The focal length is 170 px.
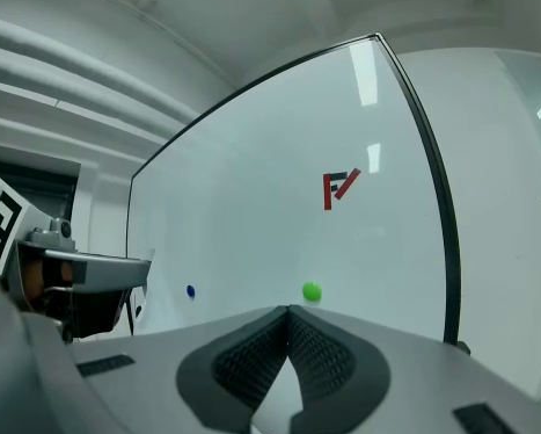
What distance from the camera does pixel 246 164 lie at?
36.2 cm

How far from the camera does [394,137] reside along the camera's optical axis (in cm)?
20.8

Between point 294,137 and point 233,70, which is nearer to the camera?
point 294,137

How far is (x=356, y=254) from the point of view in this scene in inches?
8.81

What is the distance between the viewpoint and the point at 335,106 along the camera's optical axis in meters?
0.266

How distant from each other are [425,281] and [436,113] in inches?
42.46

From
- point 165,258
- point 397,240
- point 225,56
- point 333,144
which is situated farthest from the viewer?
point 225,56

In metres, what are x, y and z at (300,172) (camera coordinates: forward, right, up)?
(0.288, 0.051, 0.076)

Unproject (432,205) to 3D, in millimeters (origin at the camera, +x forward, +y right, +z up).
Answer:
(174, 211, 14)

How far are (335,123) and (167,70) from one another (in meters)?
1.814

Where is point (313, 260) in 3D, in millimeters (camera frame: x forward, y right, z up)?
(258, 65, -67)

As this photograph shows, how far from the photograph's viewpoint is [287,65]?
33.9 centimetres

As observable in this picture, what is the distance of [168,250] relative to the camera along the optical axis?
51.0cm

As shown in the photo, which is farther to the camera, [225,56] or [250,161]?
[225,56]

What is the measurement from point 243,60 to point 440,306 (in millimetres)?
2528

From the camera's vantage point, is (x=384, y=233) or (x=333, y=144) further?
(x=333, y=144)

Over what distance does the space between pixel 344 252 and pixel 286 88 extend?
35.5 cm

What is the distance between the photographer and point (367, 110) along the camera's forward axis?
0.765 feet

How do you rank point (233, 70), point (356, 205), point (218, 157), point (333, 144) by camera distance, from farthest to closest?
point (233, 70)
point (218, 157)
point (333, 144)
point (356, 205)

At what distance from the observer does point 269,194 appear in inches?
12.55

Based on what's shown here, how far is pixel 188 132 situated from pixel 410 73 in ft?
4.424

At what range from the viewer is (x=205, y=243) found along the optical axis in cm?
40.4

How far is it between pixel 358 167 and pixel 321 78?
215mm
